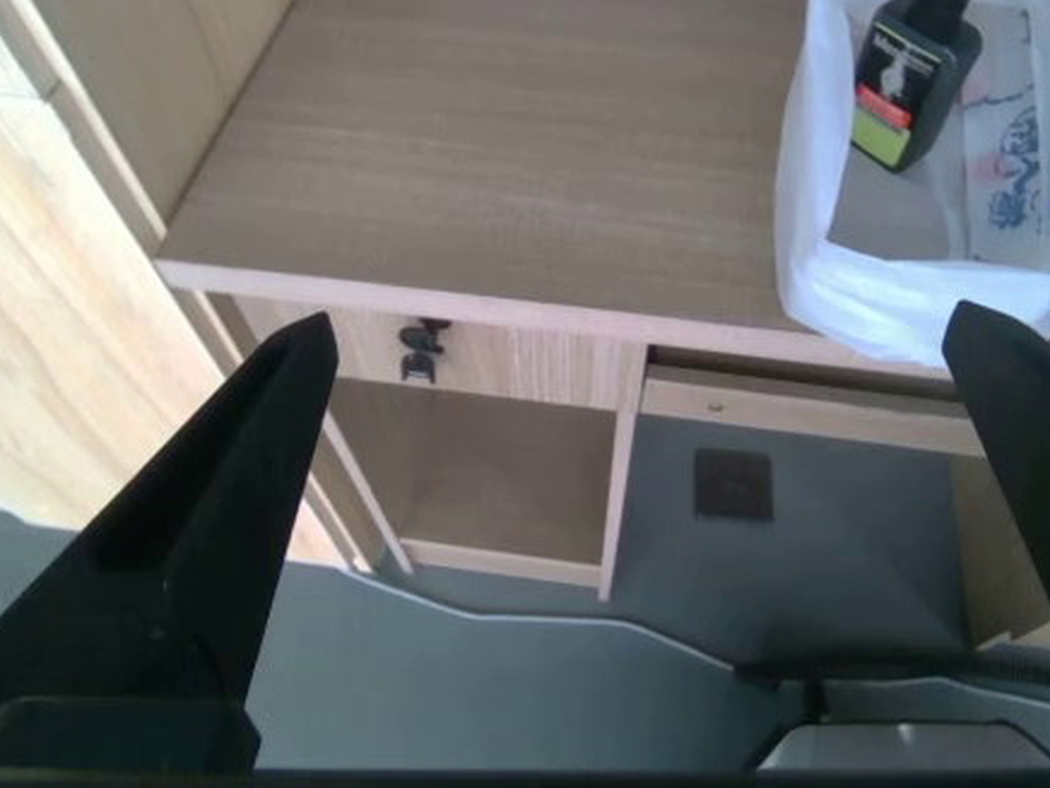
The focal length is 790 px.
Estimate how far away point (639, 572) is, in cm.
107.3
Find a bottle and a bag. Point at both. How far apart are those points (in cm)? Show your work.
Bottle: pixel (918, 54), depth ~ 45.8 cm
Bag: pixel (993, 230), depth ~ 48.5 cm
Gap in the image plane ~ 11.4 cm
Depth gap = 48.5 - 45.8 = 2.7 cm
Straight-line distance = sqrt(gap in the image plane**2 + depth gap**2) = sqrt(11.4**2 + 2.7**2) = 11.7 cm
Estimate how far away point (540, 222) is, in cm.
49.1
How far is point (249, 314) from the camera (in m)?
0.54
